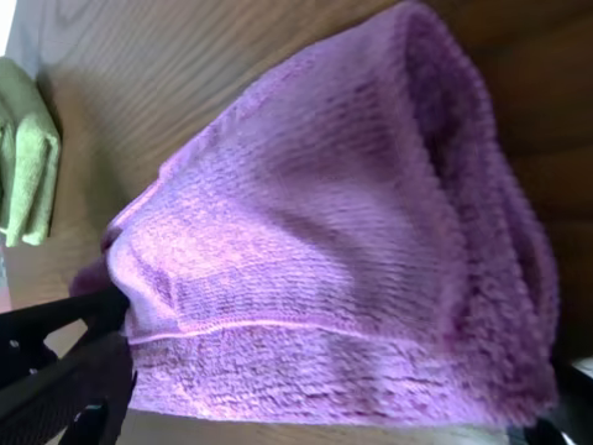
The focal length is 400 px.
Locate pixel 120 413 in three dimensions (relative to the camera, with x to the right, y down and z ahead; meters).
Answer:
(-0.040, 0.043, 0.091)

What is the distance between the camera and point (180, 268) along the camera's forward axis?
0.550 ft

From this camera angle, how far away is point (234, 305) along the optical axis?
0.142 m

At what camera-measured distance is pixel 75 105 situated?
32.4cm

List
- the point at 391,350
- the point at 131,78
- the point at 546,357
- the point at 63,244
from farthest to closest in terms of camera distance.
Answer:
the point at 63,244, the point at 131,78, the point at 391,350, the point at 546,357

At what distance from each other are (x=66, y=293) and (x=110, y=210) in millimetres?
184

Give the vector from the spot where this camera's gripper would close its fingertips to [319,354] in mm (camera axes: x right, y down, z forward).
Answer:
(3, 3, 20)

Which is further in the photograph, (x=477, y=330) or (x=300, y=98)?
(x=300, y=98)

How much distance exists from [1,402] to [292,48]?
122 mm

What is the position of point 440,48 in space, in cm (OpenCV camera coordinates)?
(3.0, -3.6, 8.2)

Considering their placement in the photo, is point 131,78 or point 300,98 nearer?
point 300,98

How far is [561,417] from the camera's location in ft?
0.230

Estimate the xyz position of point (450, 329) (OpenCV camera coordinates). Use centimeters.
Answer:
(3.0, 2.1, 7.8)

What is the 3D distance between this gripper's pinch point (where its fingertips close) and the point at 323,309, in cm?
1.6

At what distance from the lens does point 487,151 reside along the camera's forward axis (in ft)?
0.262

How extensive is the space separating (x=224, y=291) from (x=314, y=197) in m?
0.063

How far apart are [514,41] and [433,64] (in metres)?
0.020

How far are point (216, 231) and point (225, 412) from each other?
0.246 feet

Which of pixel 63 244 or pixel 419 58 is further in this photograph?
pixel 63 244

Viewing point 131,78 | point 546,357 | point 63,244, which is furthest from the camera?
point 63,244

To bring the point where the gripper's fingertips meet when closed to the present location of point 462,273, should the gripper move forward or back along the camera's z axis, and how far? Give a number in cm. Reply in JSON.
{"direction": "back", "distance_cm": 1.8}

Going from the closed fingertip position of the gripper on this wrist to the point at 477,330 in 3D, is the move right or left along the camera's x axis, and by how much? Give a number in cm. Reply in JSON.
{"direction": "right", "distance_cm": 3.1}

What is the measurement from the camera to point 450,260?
0.079 metres

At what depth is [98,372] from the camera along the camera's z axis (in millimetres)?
82

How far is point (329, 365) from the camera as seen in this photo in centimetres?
11.2

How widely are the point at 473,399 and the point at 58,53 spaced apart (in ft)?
1.303

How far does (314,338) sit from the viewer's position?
0.117m
